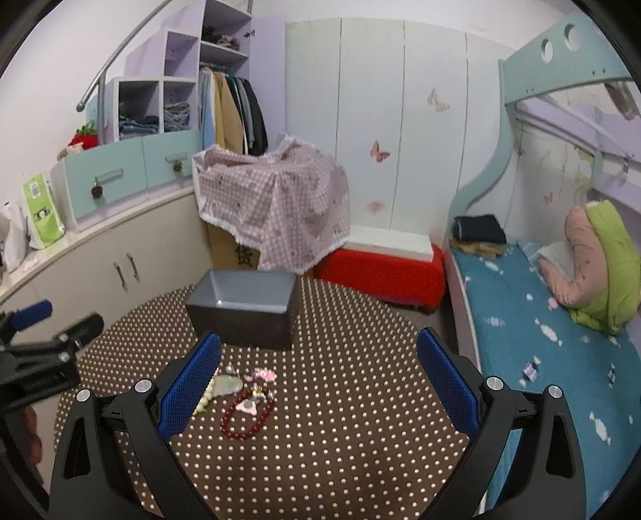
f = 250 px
> Find the distance between the dark open box @ x=244, y=314 and the camera. Report lengths in millimetres. No need to be exact.
Approx. 287 mm.
> What distance separates the red stool @ x=381, y=272 from the camera? Report lengths in millimetres. No need to be exact.
Approx. 1365 mm.
> I need to know: is the pink checked cloth @ x=277, y=200 over 500 mm from the camera?
Yes.
> Would you say the brown dotted table @ x=341, y=420 or the point at x=270, y=269 is farther from the camera?
The point at x=270, y=269.
> Is the point at x=461, y=384 further back in the scene than the point at x=408, y=134?
No.
> Can you tell how far the point at x=273, y=403 is from the camera? Report lengths in millimetres. No need to be exact.
Approx. 242 mm.
> Can you tell how far the point at x=354, y=421 is from the camera? Report lengths in millimetres. No need to be exact.
Approx. 224 mm.
